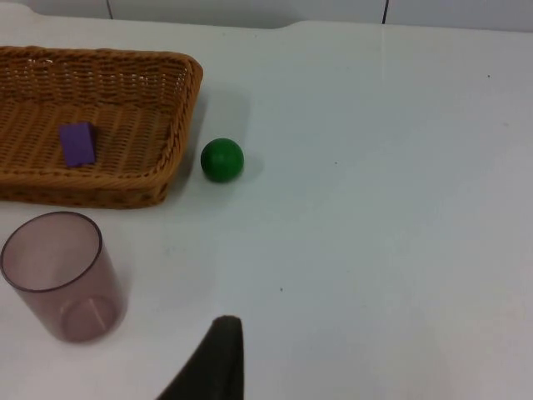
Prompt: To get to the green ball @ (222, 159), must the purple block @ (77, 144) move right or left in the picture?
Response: Right

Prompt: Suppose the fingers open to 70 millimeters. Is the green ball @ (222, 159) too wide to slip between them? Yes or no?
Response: No

